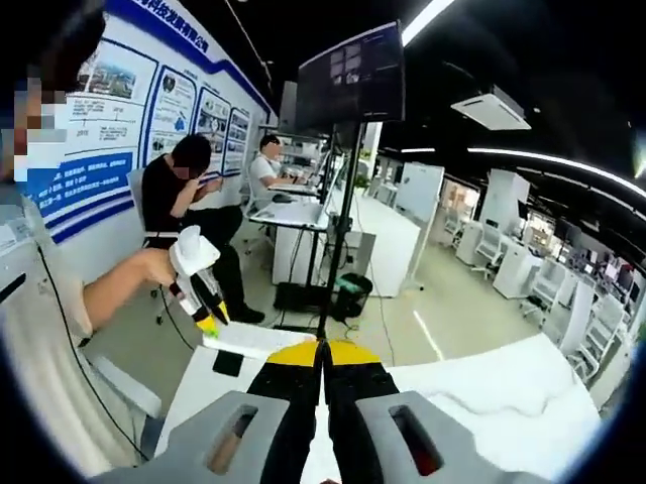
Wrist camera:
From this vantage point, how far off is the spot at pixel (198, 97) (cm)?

about 157.6 cm

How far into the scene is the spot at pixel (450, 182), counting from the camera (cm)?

about 455.8 cm

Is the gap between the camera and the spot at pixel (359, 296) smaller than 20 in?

no

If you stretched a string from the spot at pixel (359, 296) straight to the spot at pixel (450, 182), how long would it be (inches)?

about 185.9 in

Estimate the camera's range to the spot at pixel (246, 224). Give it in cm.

about 320.4 cm

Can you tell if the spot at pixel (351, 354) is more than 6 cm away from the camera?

yes

